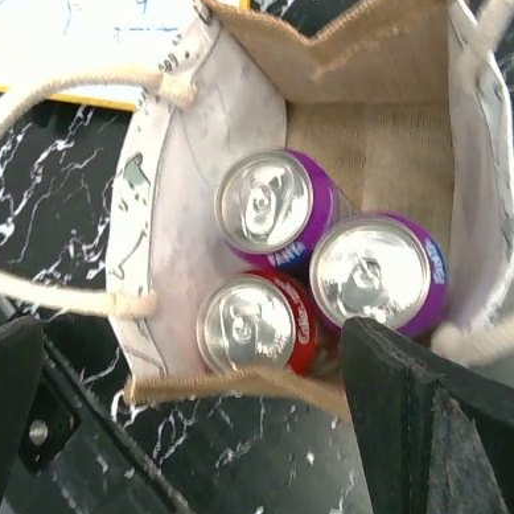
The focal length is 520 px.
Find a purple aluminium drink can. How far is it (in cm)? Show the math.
Pixel: (279, 202)
Opposite edges: (233, 250), (318, 165)
Size in pixels = sqrt((318 - 233)^2 + (250 - 165)^2) = 120 px
Real size ≈ 6.1 cm
Depth = focal length * real size / size in pixels = 520 * 6.1 / 120 = 26.4 cm
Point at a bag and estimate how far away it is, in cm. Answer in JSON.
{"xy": [394, 97], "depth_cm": 30.8}
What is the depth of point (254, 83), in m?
0.314
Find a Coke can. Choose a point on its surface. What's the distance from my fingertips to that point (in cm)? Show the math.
Where the fingertips would meet: pixel (192, 326), depth ≈ 14.9 cm
Coke can: pixel (255, 321), depth ≈ 25.9 cm
Forward = object depth - fingertip depth = 25.9 - 14.9 = 11.0 cm
Right of the fingertips ≈ 2.6 cm
Down from the fingertips ≈ 1.0 cm
Distance = sqrt(forward^2 + right^2 + down^2) = sqrt(11.0^2 + 2.6^2 + 1.0^2) = 11.3 cm
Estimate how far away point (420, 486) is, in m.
0.095
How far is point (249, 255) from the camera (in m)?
0.270
